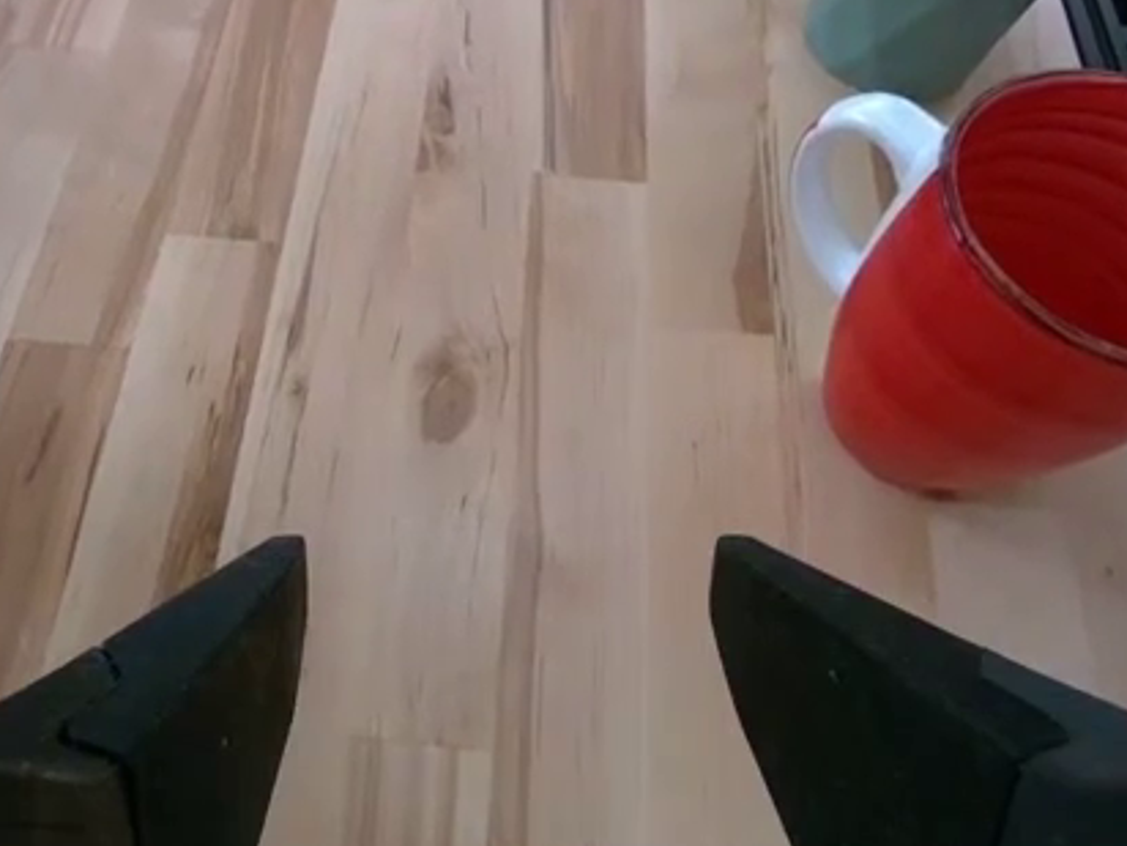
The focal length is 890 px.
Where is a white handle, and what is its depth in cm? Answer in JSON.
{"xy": [882, 119], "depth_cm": 23.7}
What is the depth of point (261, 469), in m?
0.285
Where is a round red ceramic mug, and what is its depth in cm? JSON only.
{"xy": [1070, 288], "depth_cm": 25.8}
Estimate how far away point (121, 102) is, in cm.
35.3
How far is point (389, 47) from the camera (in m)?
0.368
